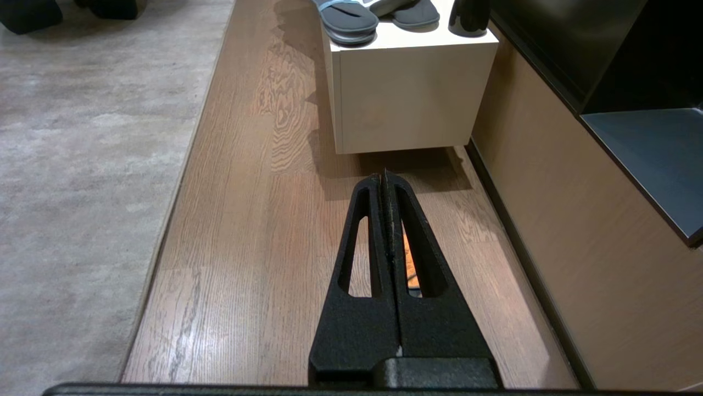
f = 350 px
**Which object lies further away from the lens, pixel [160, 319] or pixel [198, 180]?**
pixel [198, 180]

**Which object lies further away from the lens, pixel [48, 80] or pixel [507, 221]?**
pixel [48, 80]

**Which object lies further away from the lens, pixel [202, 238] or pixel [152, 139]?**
pixel [152, 139]

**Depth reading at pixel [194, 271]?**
33.8 inches

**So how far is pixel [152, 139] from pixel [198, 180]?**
11.1 inches

